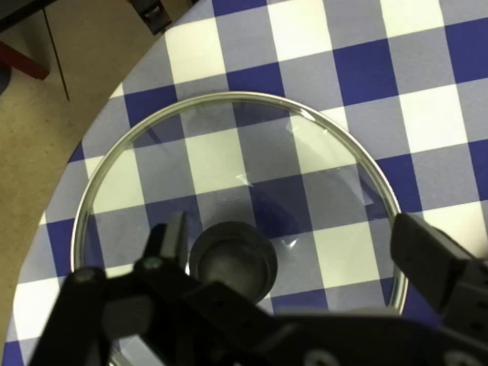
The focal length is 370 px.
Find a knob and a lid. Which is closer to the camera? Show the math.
Knob: at (236, 253), depth ≈ 23.5 cm
Lid: at (217, 157), depth ≈ 28.6 cm
Compare the depths: 23.5 < 28.6
Answer: knob
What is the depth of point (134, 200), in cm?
29.2
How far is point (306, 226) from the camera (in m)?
0.283
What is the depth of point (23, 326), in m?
0.303
